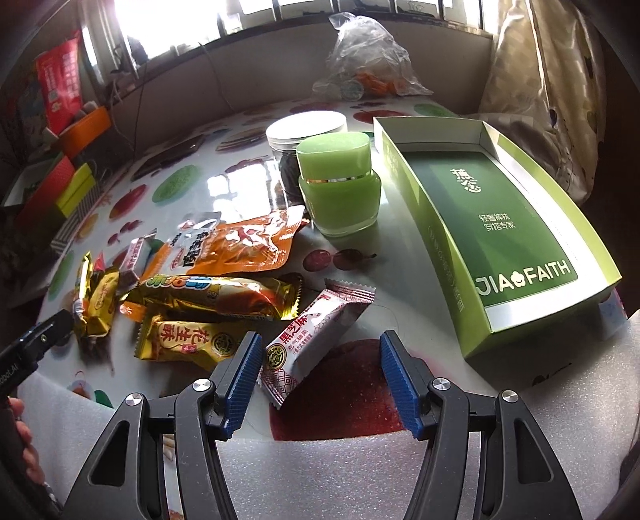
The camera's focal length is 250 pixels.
Prompt: Could you tell me the width of the white candy wrapper (m)? Roughly is fine. Reply in plain English.
Response: 0.02 m, roughly.

Prompt: Estimate the true distance between the open green box seen at (496, 224) and the white candy wrapper seen at (312, 339). In m, please. Roughly is fine. Reply in plain English.
Response: Estimated: 0.17 m.

